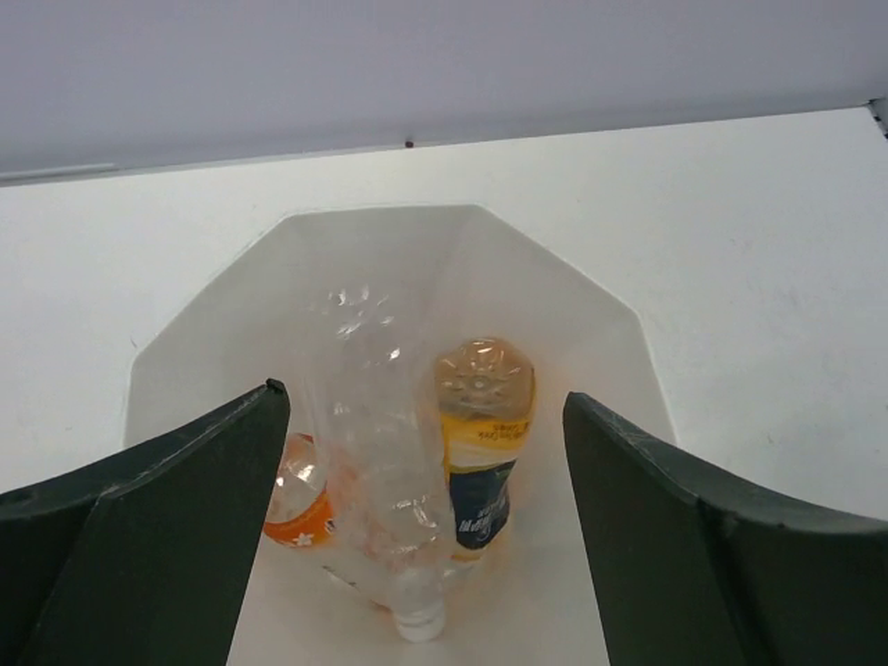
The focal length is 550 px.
Q: What's the distance from the claw tips to the bin at 208,305? Give it in m. No need to be exact.
A: Around 0.12 metres, I'd say.
